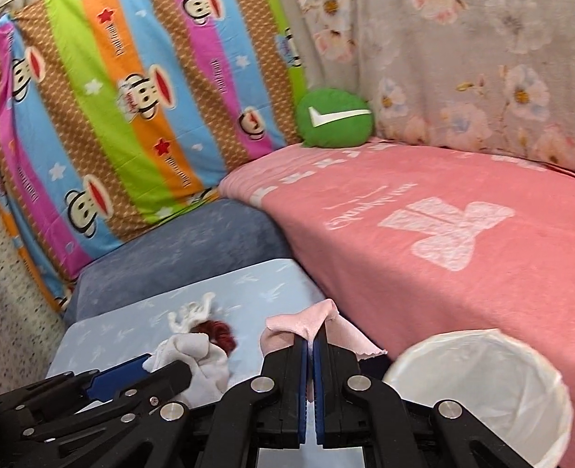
1. How far is the surface at <454, 352> to the surface at <440, 198>?
The distance is about 39.5 centimeters.
2. How far is the surface at <538, 298> to the surface at <237, 36>?
The distance is about 127.9 centimeters.
3. How far is the surface at <204, 387> to the surface at <430, 276>?
The distance is about 37.5 centimeters.
4. What is the distance between the camera and the surface at <440, 198>?
Depth: 60.6 centimeters.
